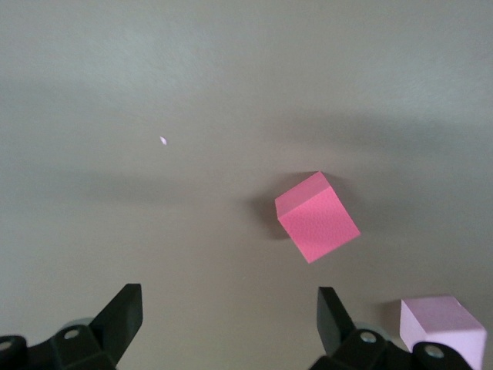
- Give your best guess for how wide the red block is. I need it in cm. Just the number.
= 5.9
